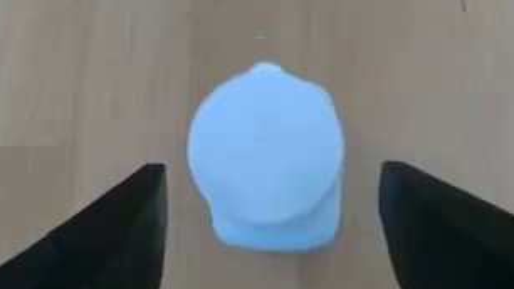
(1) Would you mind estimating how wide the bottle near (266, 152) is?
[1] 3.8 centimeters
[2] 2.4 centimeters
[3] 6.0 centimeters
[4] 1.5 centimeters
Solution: [1] 3.8 centimeters
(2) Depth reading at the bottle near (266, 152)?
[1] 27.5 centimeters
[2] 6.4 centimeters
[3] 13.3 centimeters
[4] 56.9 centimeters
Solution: [3] 13.3 centimeters
